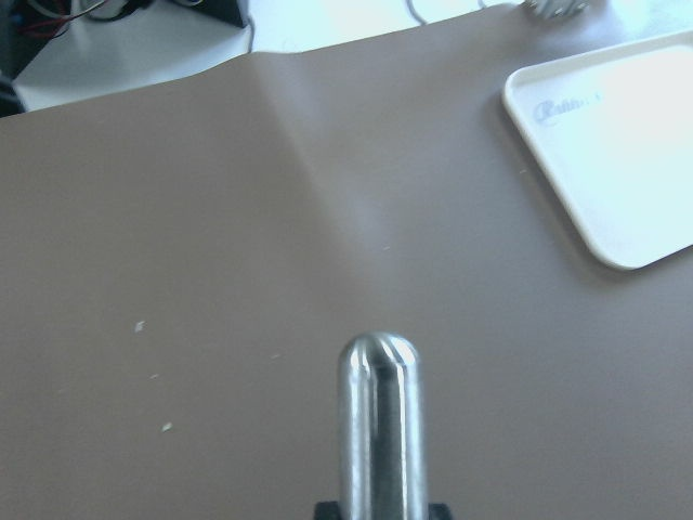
[request] Estimate how far the surface at x=570, y=94 lies from the surface at x=188, y=264 in the physical scene. Use m. Round it. Answer in a sentence.
[reply] It comes to 0.41 m.
[request] Tell me how far into the scene the surface at x=25, y=355 sits, measured from the camera. Use m. Round it. Answer in a sentence.
[reply] It's about 0.33 m away.
[request] Tell me whether the surface at x=570, y=94 is closer to the camera than the surface at x=271, y=134.
[reply] no
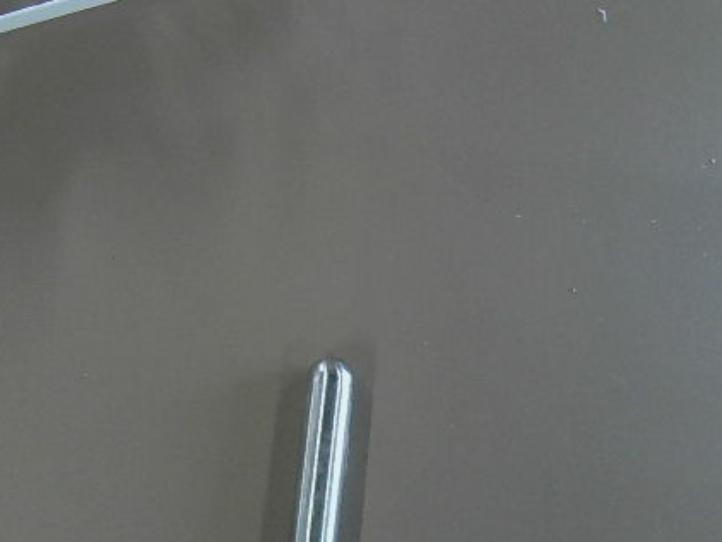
[request] Estimate how far the surface at x=515, y=506 lies from the surface at x=194, y=267 in the physical scene. Use m. Round it. Answer in a sentence.
[reply] It comes to 0.21 m.
[request] Tell me how far into the scene the surface at x=421, y=330 sits, measured from the camera. Use m. Round it. Answer in a sentence.
[reply] It's about 0.42 m away.
